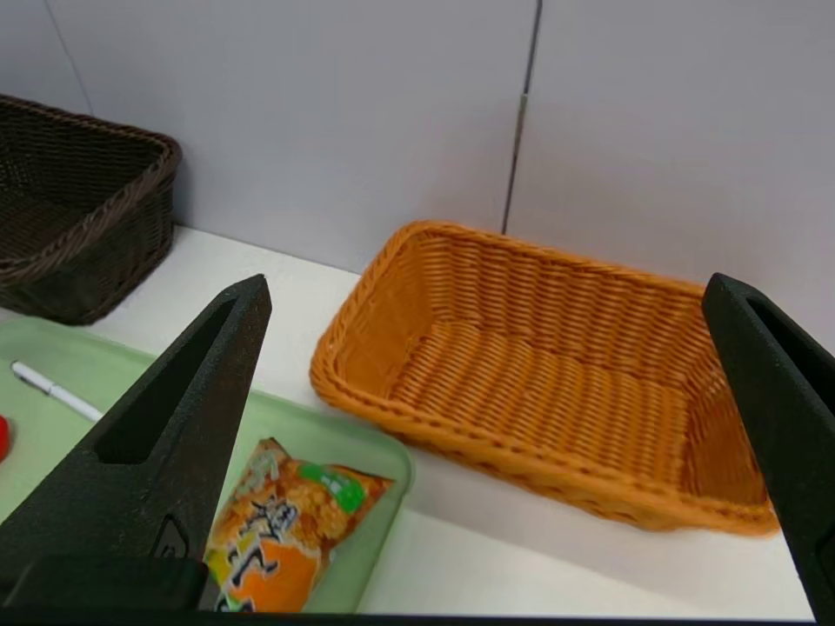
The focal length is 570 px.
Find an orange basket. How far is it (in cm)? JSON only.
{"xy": [522, 353], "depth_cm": 48.5}
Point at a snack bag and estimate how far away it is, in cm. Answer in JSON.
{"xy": [297, 505], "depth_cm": 32.0}
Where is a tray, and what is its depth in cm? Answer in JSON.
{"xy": [85, 362], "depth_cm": 45.9}
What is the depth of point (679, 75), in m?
0.349
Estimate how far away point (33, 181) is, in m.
0.586
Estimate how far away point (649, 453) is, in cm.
41.9
